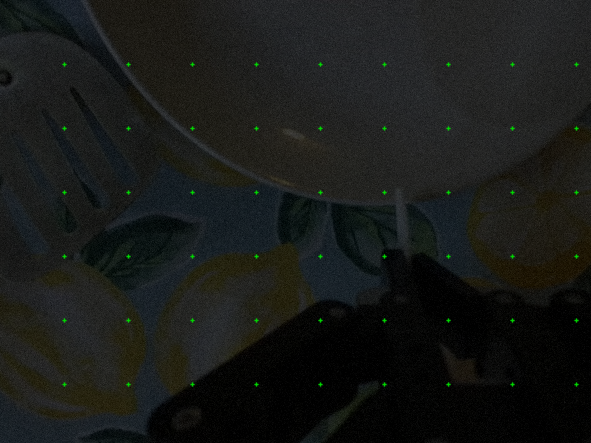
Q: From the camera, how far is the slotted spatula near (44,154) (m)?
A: 0.177 m
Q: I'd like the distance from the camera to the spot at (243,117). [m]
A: 0.181 m
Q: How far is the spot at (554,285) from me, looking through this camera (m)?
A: 0.214 m
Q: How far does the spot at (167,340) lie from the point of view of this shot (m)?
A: 0.213 m
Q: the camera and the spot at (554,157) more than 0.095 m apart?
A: yep
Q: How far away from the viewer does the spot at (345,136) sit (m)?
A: 0.187 m
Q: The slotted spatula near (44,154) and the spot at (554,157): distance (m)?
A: 0.216 m
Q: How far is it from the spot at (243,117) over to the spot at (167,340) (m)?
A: 0.108 m
